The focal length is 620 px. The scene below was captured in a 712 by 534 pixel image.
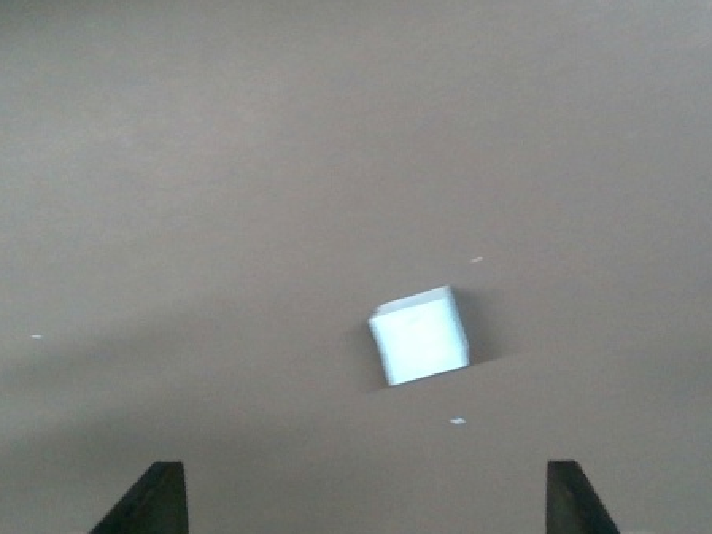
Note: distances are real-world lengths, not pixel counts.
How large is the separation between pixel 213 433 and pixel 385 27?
1.318ft

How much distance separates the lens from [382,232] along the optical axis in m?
0.54

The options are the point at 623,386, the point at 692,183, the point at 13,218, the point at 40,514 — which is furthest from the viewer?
the point at 40,514

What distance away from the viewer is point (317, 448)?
583 mm

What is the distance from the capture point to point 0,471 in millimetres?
636

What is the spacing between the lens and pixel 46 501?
2.079 ft

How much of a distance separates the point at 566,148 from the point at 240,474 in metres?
0.42

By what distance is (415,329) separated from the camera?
0.49 meters

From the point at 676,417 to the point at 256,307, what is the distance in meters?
0.39

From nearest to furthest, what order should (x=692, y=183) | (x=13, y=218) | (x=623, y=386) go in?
(x=692, y=183), (x=623, y=386), (x=13, y=218)

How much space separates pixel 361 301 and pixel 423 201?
0.10 meters

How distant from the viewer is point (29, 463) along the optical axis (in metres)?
0.63

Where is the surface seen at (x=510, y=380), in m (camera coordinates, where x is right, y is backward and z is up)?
(0.140, -0.546, -0.102)

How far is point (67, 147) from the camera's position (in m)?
0.57

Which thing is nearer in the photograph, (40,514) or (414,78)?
(414,78)

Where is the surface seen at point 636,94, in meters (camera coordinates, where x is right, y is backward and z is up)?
(0.232, -0.493, 0.143)

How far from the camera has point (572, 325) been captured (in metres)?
0.53

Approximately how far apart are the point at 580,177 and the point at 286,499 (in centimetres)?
40.4

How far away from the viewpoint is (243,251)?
56.3cm

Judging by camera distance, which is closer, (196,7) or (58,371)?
(196,7)

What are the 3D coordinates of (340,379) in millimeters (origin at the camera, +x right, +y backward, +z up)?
(-13, -569, -103)

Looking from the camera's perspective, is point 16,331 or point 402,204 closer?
point 402,204

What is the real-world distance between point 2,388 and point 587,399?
21.98 inches
